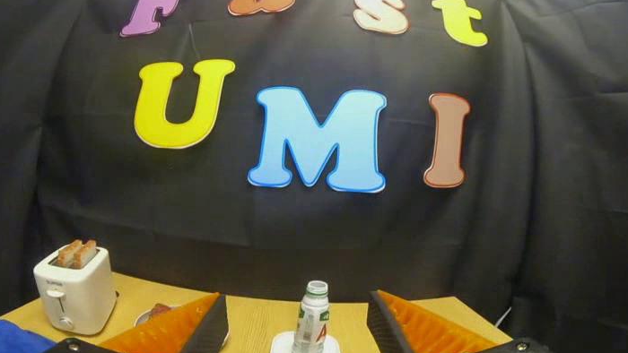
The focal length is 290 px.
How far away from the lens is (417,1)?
0.534m

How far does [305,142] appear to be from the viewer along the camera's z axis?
20.56 inches

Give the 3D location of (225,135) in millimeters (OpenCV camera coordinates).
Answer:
(-165, -88, 519)

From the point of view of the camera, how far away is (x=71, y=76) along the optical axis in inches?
19.25

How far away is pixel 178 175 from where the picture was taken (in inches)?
20.34

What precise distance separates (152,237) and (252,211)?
0.750 ft

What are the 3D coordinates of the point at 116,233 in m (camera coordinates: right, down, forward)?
(-0.428, 0.144, 0.508)

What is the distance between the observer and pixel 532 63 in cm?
51.7

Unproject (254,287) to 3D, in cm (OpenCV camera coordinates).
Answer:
(-11.7, 25.4, 52.8)

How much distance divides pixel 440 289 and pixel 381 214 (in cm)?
25.9

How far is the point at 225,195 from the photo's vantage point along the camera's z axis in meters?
0.521

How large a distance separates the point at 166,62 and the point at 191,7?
0.570 ft

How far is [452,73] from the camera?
0.542 m

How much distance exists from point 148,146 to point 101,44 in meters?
0.369

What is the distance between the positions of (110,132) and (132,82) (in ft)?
0.433

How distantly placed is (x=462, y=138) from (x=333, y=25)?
0.384 meters

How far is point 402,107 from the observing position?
1.763 feet

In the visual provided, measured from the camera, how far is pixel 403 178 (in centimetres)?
53.8
